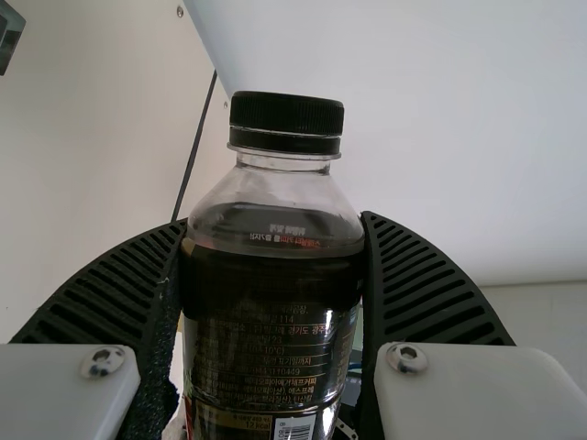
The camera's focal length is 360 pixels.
Input: Tell me the width of the cap in the real world.
Output: 0.6 inches
Input: Checking: how far is the cap from my camera right now?
Output: 4.0 inches
Input: length the cap please
Output: 1.3 inches
